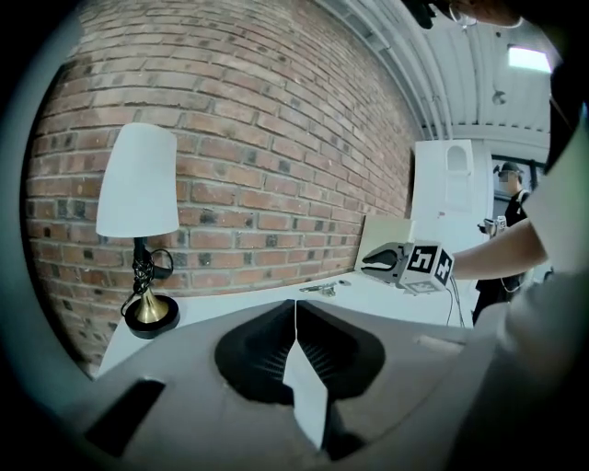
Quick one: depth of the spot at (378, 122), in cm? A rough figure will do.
Approximately 67 cm
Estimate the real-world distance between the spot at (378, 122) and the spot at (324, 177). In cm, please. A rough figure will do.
Approximately 67 cm
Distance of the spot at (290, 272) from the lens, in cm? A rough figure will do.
Approximately 51 cm
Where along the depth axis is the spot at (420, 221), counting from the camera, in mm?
Approximately 1027 mm
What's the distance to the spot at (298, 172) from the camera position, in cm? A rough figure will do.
Approximately 44 cm
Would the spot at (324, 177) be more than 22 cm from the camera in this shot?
Yes
